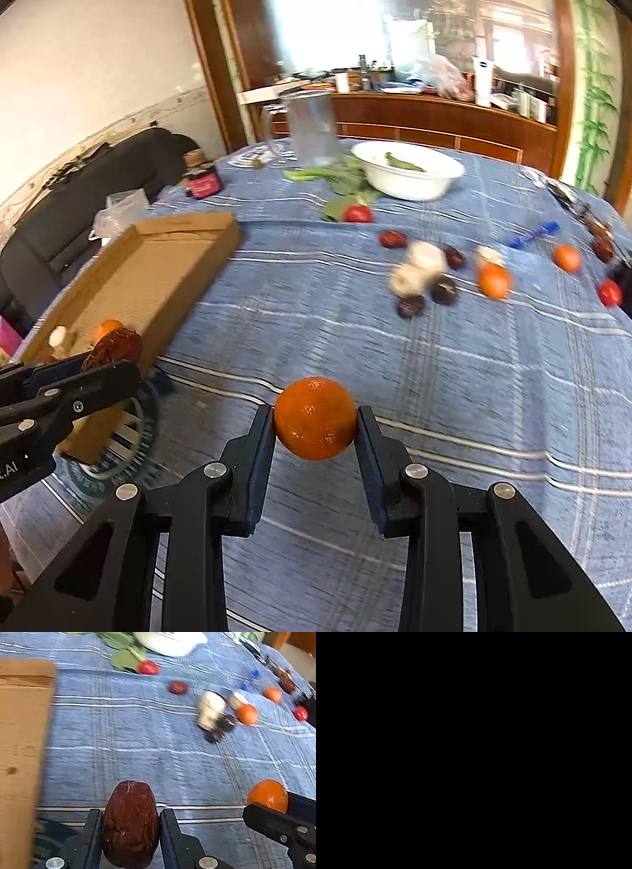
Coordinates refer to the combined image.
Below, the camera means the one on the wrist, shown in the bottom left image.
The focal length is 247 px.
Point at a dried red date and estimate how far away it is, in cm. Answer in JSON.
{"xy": [131, 830], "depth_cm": 10.1}
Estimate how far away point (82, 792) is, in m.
0.22
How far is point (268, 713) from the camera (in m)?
0.38
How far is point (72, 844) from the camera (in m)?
0.09
